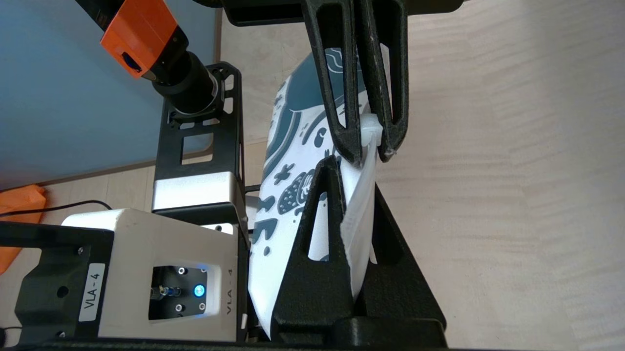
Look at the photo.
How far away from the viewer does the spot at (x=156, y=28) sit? Maybe 39.3 cm.
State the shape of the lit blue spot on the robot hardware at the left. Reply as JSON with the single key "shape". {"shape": "round"}
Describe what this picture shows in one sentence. Black slotted gripper fingers pinch the edge of a white, dark-patterned bag or packet above a pale wood-look surface, with robot hardware in black, beige and orange on the left.
